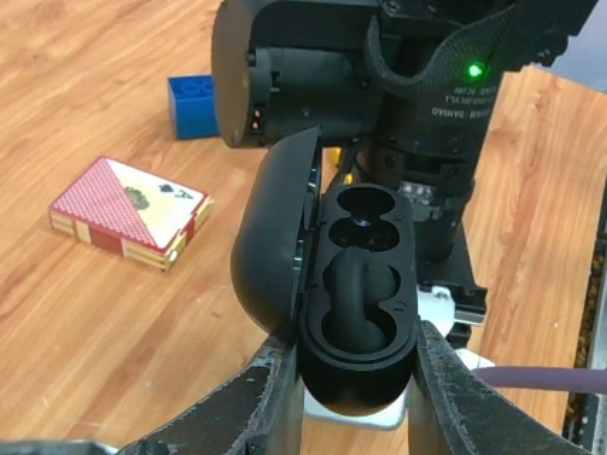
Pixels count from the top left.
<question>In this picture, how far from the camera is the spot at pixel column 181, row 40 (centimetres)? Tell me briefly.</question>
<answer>It's roughly 63.6 centimetres from the lens.</answer>
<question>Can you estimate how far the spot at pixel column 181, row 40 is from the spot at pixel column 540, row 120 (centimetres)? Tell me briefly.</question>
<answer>Just about 37.7 centimetres.</answer>
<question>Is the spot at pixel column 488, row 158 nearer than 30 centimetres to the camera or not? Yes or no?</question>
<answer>No</answer>
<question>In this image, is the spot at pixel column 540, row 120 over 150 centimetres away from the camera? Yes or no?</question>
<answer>No</answer>
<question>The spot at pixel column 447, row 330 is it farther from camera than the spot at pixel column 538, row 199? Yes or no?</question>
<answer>No</answer>
